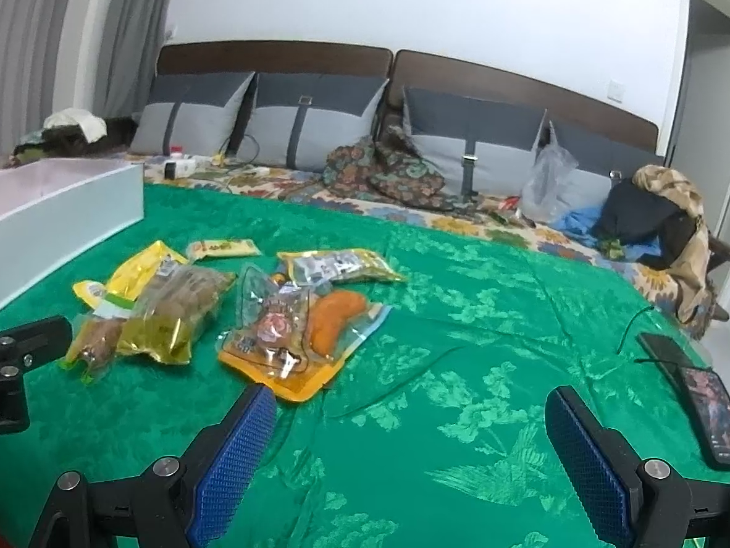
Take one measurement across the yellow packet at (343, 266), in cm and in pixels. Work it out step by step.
Physical size ~ 12.8 cm
Opposite edges: (286, 269), (387, 264)
Size in the image = sqrt((387 - 286)**2 + (269 - 264)**2) = 101 px
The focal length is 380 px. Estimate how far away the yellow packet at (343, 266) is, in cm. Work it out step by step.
Distance = focal length * physical size / size in the image = 380 * 12.8 / 101 = 48.2 cm
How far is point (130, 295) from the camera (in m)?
0.329
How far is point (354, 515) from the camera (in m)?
0.197
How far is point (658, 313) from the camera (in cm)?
57.0
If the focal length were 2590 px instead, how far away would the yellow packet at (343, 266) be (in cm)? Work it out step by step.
Distance = focal length * physical size / size in the image = 2590 * 12.8 / 101 = 328.2 cm
